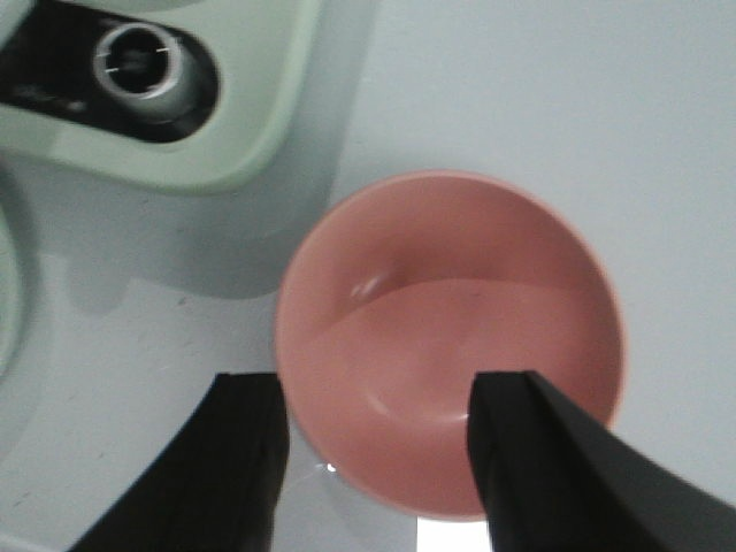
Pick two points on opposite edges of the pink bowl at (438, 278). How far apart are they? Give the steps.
Real span: about 12.9 cm
Edge pixels: (308, 436), (575, 236)
Span in the image = sqrt((575 - 308)^2 + (436 - 236)^2) = 334 px
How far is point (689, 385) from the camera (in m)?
0.27
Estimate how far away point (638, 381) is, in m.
0.27
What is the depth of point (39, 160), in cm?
23.9
